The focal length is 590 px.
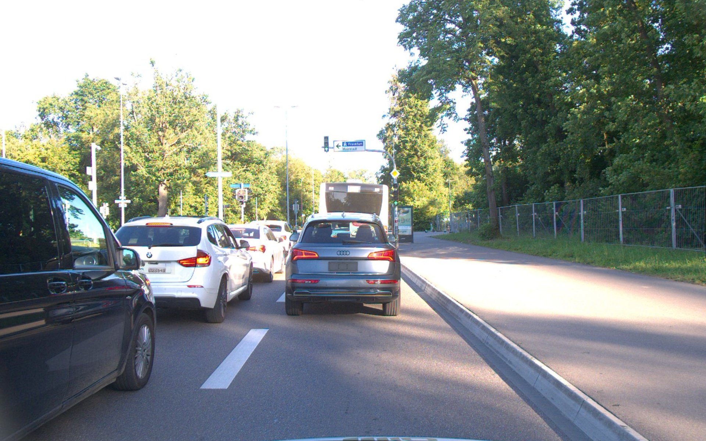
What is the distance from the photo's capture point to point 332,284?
8.76 m

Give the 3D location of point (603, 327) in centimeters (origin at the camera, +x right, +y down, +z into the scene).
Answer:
(306, 132, 743)

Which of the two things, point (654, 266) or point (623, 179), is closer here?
point (654, 266)

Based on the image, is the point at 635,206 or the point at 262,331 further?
the point at 635,206

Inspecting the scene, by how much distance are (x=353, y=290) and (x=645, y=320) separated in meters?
3.95

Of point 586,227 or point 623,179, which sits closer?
point 623,179

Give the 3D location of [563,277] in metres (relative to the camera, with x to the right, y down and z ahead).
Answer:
(4.64, 1.31, 13.43)

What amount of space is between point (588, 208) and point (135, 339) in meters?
25.7

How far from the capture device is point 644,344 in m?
6.36

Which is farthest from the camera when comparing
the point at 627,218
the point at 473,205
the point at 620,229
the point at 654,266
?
the point at 473,205

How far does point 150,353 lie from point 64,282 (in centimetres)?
189

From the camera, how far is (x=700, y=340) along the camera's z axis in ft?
21.4

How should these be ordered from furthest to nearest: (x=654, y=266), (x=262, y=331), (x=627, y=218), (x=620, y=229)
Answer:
1. (x=620, y=229)
2. (x=627, y=218)
3. (x=654, y=266)
4. (x=262, y=331)

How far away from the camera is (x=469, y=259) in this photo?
20.1 m

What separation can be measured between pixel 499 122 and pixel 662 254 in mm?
24818

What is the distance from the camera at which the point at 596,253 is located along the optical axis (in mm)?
17917

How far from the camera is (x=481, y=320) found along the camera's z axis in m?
8.31

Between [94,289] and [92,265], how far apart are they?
1.62 feet

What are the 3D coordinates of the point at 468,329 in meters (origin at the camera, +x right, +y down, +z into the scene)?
(1.56, 1.52, 8.48)

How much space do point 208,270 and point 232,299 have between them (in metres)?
1.36

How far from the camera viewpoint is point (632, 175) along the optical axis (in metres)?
22.6

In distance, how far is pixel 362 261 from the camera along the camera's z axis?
8.88 m

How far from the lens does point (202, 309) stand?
29.3 feet
